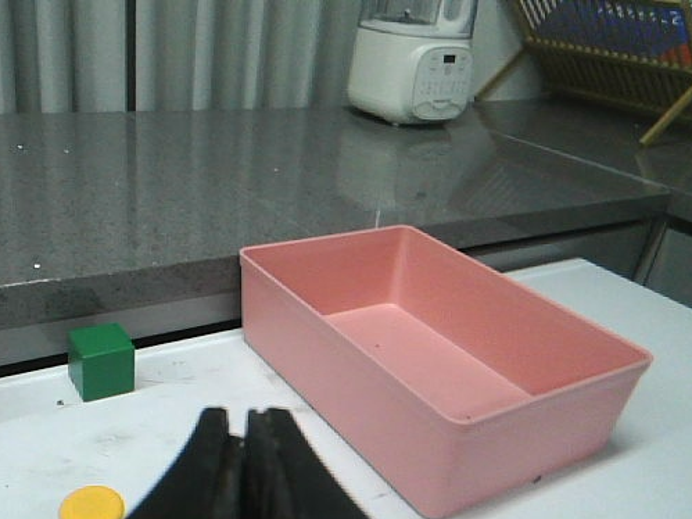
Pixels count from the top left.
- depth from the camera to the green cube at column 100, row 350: 0.60 m
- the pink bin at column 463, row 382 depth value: 0.70 m
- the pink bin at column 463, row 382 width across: 0.35 m
